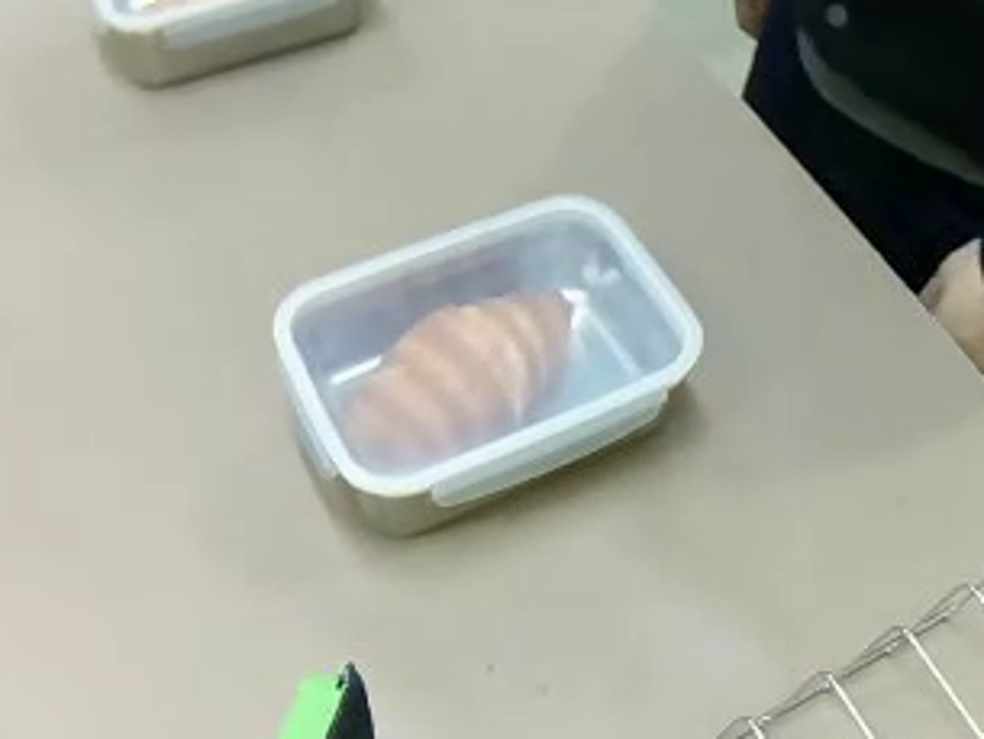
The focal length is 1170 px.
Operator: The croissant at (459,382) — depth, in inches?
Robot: 22.0 inches
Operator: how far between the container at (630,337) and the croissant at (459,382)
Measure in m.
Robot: 0.101 meters
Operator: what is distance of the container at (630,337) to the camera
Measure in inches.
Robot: 24.1 inches
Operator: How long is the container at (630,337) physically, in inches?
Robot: 7.8 inches
